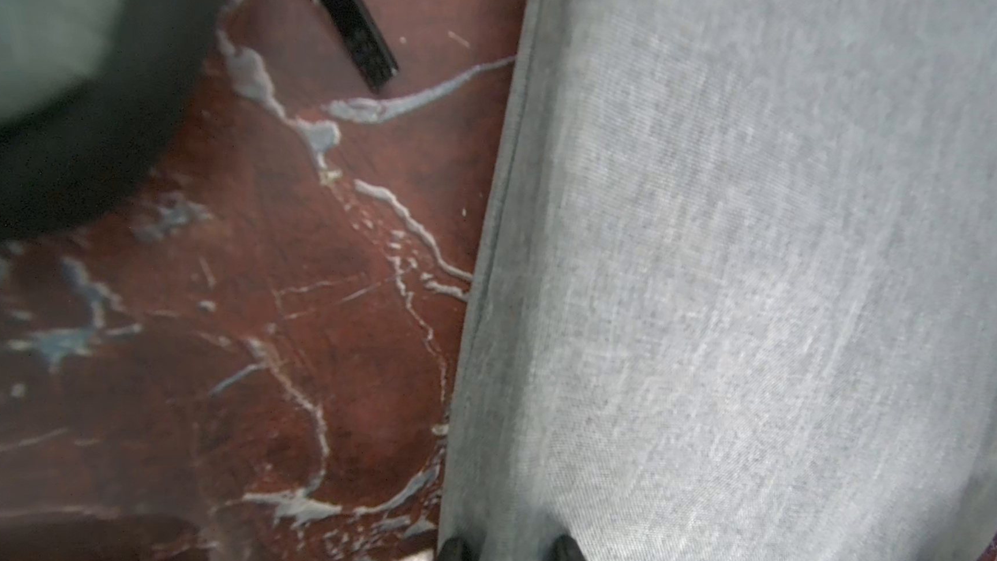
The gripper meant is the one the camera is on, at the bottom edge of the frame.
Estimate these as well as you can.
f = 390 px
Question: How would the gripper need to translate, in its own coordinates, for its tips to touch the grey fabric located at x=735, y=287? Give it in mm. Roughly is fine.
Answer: right 46 mm, up 60 mm, forward 12 mm

